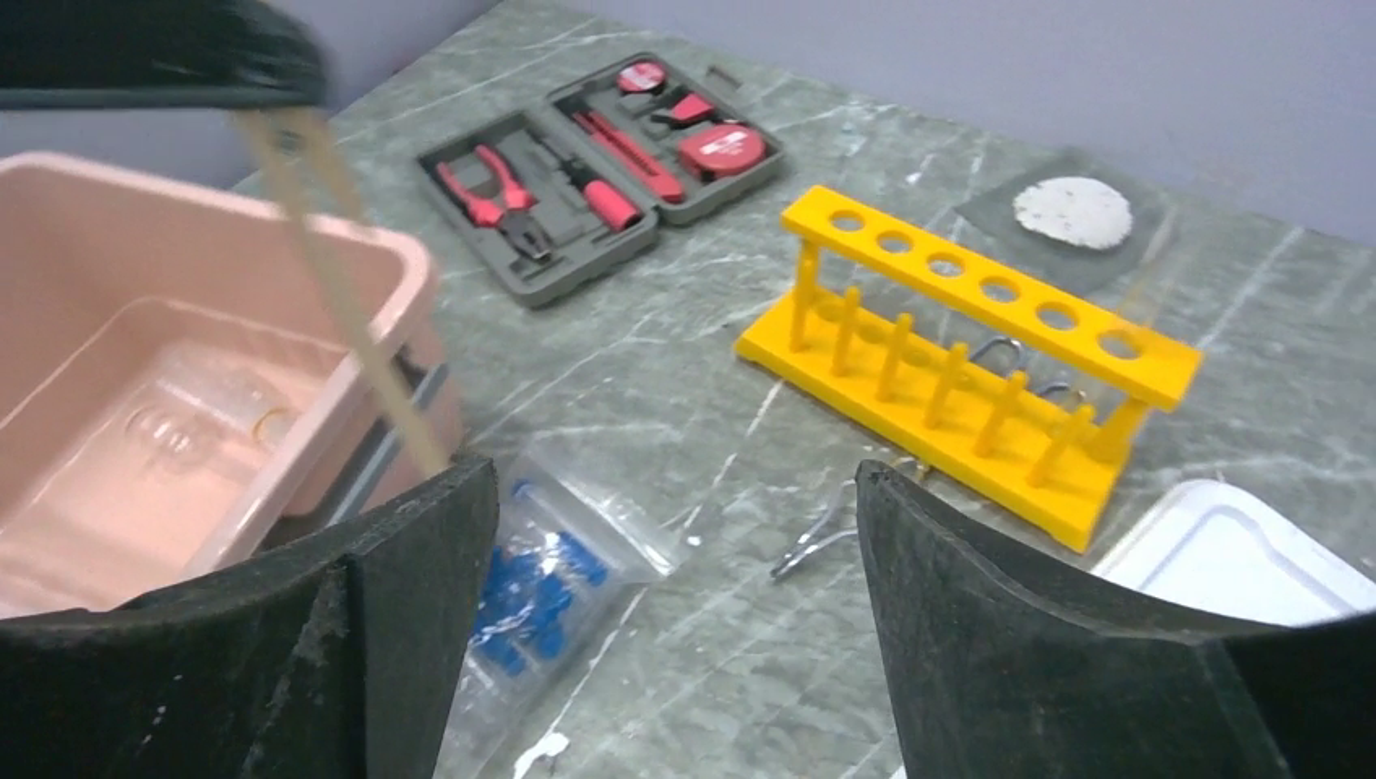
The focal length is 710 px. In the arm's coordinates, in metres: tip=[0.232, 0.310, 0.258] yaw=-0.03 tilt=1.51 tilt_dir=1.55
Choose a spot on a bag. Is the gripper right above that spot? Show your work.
Bag: pixel (544, 593)
Spot straight below the gripper: (722, 721)
Gap right in the picture ~ -0.088 m
Gap up in the picture ~ 0.053 m
Picture right, in the arm's axes = (cos(yaw), sin(yaw)) = (cos(-0.03), sin(-0.03)) = (1.000, -0.030)
Picture up, in the arm's axes = (-sin(yaw), cos(yaw)) = (0.030, 1.000)
Move = gap right * picture right + gap up * picture up = -0.088 * (1.000, -0.030) + 0.053 * (0.030, 1.000) = (-0.086, 0.056) m
Target = tip + move = (0.232, 0.310) + (-0.086, 0.056) = (0.146, 0.366) m
Length of the move = sqrt((-0.086)**2 + 0.056**2) = 0.103 m
Lined up (within 0.02 m)? 0.103 >= 0.02, so no
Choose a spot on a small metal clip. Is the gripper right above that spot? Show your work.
Small metal clip: pixel (820, 536)
Spot straight below the gripper: (722, 721)
Gap right in the picture ~ 0.057 m
Gap up in the picture ~ 0.098 m
Picture right, in the arm's axes = (cos(yaw), sin(yaw)) = (cos(-0.03), sin(-0.03)) = (1.000, -0.030)
Picture up, in the arm's axes = (-sin(yaw), cos(yaw)) = (0.030, 1.000)
Move = gap right * picture right + gap up * picture up = 0.057 * (1.000, -0.030) + 0.098 * (0.030, 1.000) = (0.060, 0.096) m
Target = tip + move = (0.232, 0.310) + (0.060, 0.096) = (0.292, 0.406) m
Length of the move = sqrt(0.060**2 + 0.096**2) = 0.113 m
Lined up (within 0.02 m)? 0.113 >= 0.02, so no
